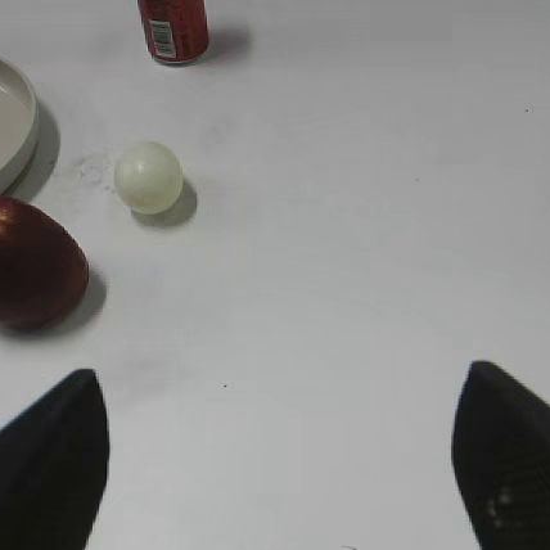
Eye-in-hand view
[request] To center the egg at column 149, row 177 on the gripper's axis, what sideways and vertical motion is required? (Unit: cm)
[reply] left 8.2, down 3.3
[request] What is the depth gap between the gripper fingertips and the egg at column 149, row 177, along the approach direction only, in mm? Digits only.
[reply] 305
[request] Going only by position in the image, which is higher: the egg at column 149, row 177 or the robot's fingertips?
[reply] the egg at column 149, row 177
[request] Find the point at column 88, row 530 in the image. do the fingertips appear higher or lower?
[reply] higher
